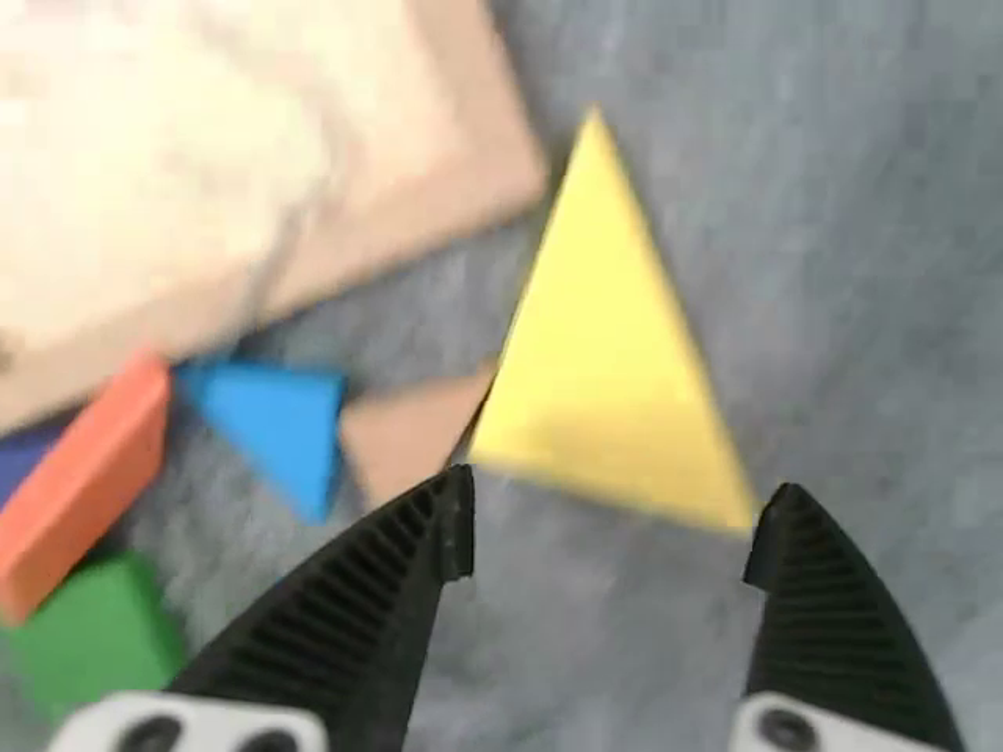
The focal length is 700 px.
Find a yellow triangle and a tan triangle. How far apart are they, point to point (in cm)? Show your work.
Yellow triangle: at (601, 411), depth ≈ 15.4 cm
Tan triangle: at (401, 437), depth ≈ 15.3 cm
Difference in the image plane ≈ 4.4 cm
Depth difference = 15.4 − 15.3 = 0.1 cm
Distance = √(difference in the image plane² + depth difference²) = √(4.4² + 0.1²) = 4.4 cm
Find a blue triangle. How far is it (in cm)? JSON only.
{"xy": [276, 414], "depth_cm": 14.6}
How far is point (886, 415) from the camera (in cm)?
16.6
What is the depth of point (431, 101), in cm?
12.8
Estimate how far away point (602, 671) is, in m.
0.191
